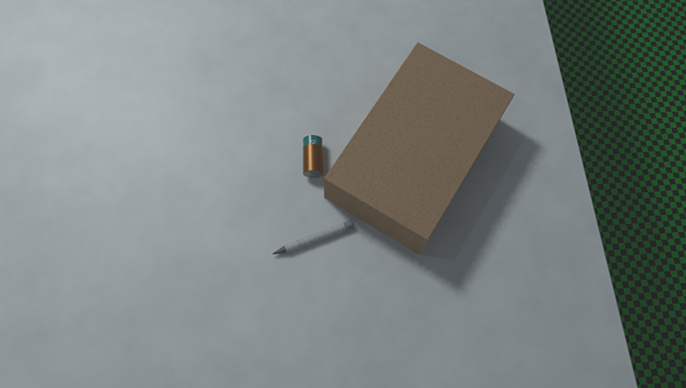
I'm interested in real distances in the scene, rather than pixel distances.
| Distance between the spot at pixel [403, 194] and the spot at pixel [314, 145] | 14.3cm |
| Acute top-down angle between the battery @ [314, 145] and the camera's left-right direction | 88 deg |
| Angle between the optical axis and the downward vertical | 20 deg |
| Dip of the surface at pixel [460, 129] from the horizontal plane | 0 deg |
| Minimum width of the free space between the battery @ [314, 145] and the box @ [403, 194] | 1.7cm |
